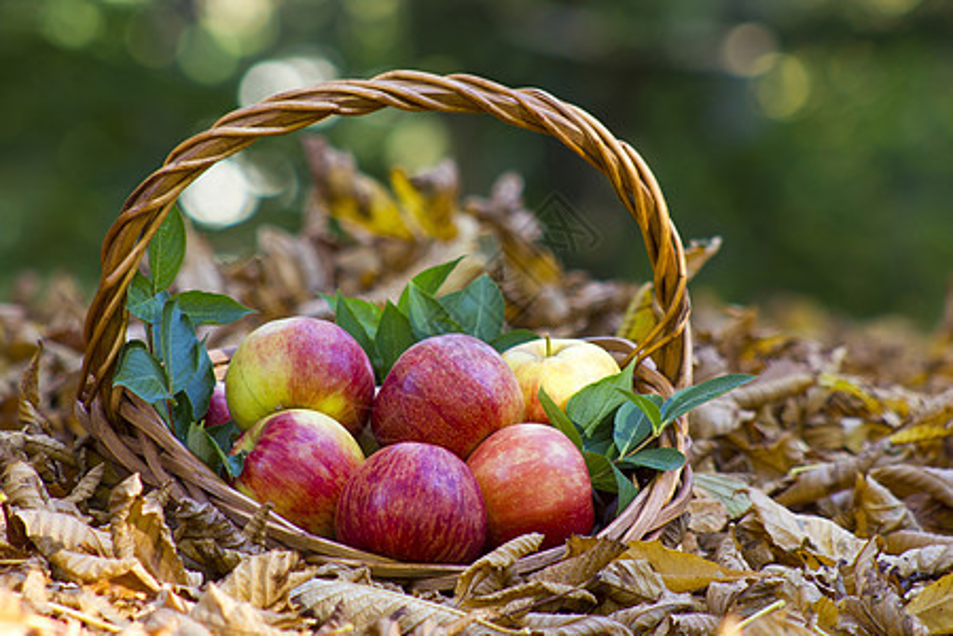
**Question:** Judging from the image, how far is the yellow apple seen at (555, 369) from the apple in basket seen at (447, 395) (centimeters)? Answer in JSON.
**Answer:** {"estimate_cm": 7.3}

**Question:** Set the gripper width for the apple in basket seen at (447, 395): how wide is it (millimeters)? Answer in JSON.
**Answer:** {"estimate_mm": 78}

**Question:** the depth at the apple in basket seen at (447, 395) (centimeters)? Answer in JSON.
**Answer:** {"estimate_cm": 70.8}

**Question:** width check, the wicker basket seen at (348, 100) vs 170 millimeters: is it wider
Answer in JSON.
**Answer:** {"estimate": true}

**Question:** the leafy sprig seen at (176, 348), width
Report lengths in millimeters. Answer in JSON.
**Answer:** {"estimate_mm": 74}

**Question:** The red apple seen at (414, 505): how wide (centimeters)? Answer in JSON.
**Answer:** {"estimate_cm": 7.1}

